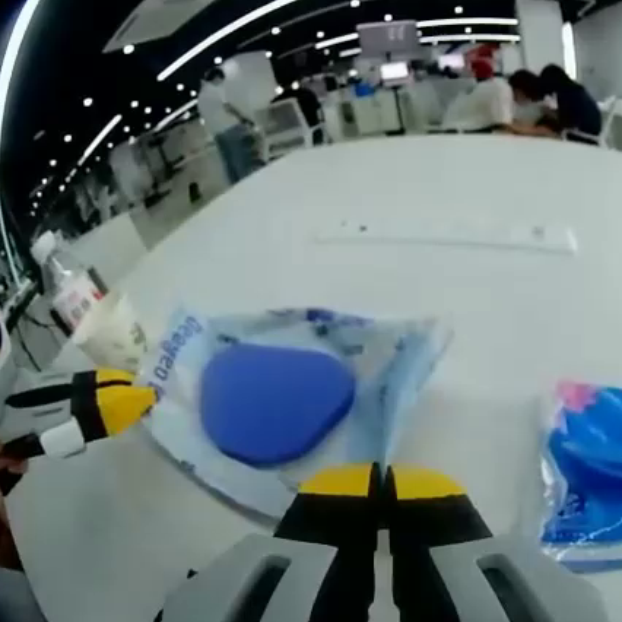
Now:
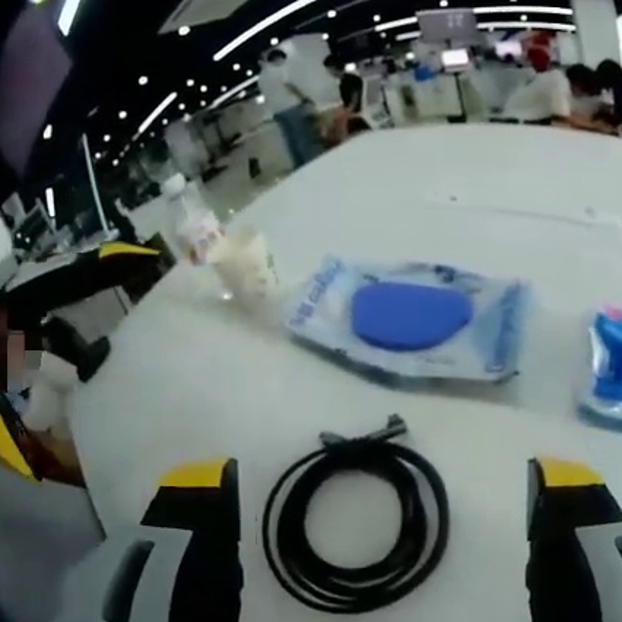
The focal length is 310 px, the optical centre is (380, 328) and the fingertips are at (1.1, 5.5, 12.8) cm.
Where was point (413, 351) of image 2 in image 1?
[277, 466]
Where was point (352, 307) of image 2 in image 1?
[202, 391]
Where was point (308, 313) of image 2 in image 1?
[157, 396]
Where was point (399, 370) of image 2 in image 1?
[256, 503]
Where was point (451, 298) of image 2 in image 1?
[325, 367]
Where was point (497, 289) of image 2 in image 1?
[385, 345]
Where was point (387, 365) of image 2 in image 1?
[241, 495]
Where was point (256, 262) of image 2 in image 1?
[119, 338]
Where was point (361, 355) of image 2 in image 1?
[211, 474]
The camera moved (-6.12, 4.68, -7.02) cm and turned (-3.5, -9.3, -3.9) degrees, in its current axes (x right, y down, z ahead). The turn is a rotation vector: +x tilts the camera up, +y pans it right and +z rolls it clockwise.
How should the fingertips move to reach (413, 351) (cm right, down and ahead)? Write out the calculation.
In image 1: (277, 466)
Lens distortion: too large to triangulate
Depth by eye ≈ 23.2 cm
Right of the camera = (x - centre x) * depth / focal length = (413 - 380) * 23.2 / 310 = 2.5 cm
Down from the camera = (y - centre y) * depth / focal length = (351 - 328) * 23.2 / 310 = 1.7 cm
Offset = (right, down, depth) - fingertips = (2.5, 1.7, 23.2) - (1.1, 5.5, 12.8) = (1.4, -3.8, 10.4) cm
Would closing now pinch that exact spot? no
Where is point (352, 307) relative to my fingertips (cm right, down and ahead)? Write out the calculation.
In image 1: (202, 391)
Lens distortion: too large to triangulate
Depth by eye ≈ 28.0 cm
Right of the camera = (x - centre x) * depth / focal length = (352 - 380) * 28.0 / 310 = -2.5 cm
Down from the camera = (y - centre y) * depth / focal length = (307 - 328) * 28.0 / 310 = -1.9 cm
Offset = (right, down, depth) - fingertips = (-2.5, -1.9, 28.0) - (1.1, 5.5, 12.8) = (-3.6, -7.4, 15.2) cm
Would closing now pinch that exact spot? no
